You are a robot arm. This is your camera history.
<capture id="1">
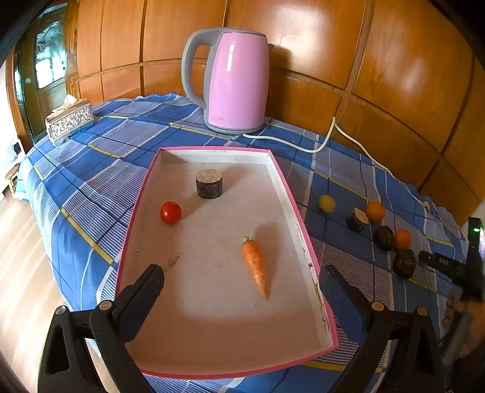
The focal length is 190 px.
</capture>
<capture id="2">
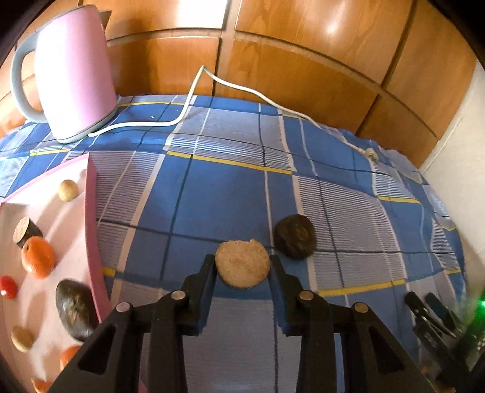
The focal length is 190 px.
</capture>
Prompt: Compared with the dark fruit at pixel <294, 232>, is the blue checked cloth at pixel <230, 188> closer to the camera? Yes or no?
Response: No

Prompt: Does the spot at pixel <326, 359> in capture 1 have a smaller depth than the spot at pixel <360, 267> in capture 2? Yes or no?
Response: Yes

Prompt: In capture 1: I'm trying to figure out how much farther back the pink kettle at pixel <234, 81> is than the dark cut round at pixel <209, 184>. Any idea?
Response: 7.4 cm

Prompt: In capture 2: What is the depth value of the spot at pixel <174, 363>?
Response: 3.8 cm

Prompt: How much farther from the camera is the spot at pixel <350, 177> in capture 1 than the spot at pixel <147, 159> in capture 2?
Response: 14.7 cm

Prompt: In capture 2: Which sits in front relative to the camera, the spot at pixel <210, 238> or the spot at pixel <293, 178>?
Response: The spot at pixel <210, 238>

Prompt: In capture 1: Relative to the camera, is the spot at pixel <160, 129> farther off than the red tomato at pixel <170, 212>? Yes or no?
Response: Yes

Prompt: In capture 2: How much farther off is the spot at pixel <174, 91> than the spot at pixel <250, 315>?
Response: 20.3 cm

